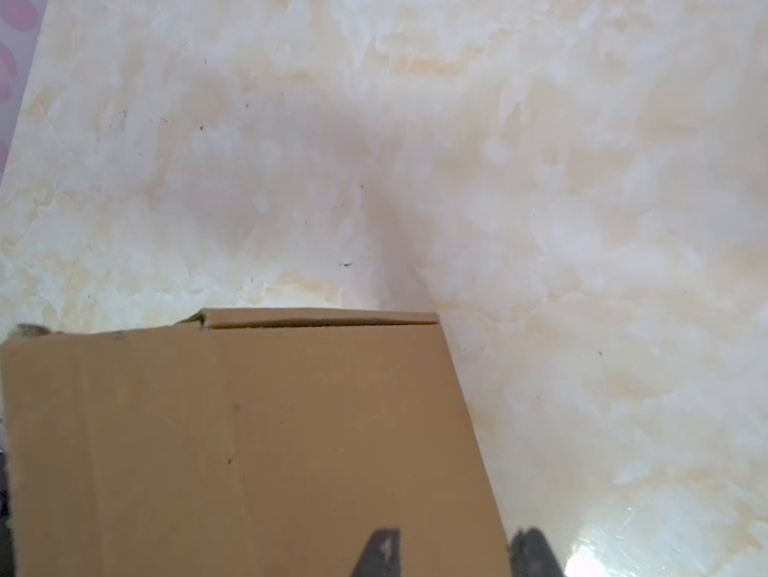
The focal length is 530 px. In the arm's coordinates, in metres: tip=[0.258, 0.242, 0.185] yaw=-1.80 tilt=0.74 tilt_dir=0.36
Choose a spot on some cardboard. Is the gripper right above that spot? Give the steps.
Cardboard: at (219, 445)
Spot straight below the gripper: (613, 417)
Error right in the image ≈ -0.086 m
Error up in the image ≈ 0.008 m, ignoring height (the point only appears below the landing spot because of the viewpoint)
Image right, in the arm's axes = (cos(yaw), sin(yaw)) = (cos(-1.80), sin(-1.80)) = (-0.227, -0.974)
Image up, in the arm's axes = (-sin(yaw), cos(yaw)) = (0.974, -0.227)
Move = error right · image right + error up · image up = -0.086 · (-0.227, -0.974) + 0.008 · (0.974, -0.227) = (0.027, 0.082) m
Target = tip + move = (0.258, 0.242) + (0.027, 0.082) = (0.285, 0.324) m
Length of the move = √(0.027² + 0.082²) = 0.086 m
Lined up (within 0.02 m)? 0.086 ≥ 0.02, so no
